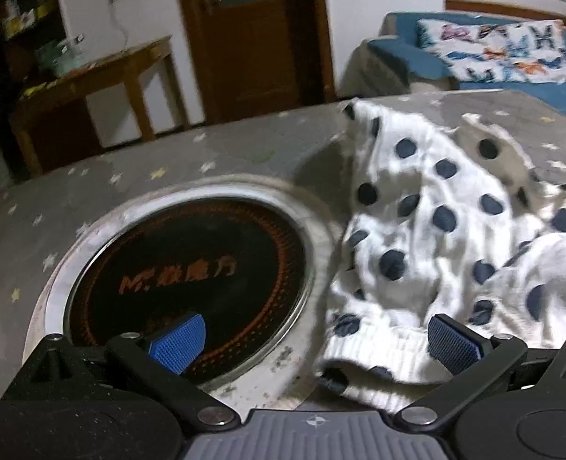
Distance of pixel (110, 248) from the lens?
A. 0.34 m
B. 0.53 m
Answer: A
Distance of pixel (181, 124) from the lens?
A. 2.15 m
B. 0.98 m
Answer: A
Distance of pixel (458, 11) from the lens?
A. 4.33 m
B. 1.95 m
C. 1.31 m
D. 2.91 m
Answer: B
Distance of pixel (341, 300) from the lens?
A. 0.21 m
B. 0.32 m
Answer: A
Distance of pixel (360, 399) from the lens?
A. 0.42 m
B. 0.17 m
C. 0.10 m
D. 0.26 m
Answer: B
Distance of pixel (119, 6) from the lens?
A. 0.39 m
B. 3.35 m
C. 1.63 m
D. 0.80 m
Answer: C
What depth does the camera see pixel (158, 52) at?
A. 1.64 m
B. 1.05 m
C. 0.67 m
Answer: A
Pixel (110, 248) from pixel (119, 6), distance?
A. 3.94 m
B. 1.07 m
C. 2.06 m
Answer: C
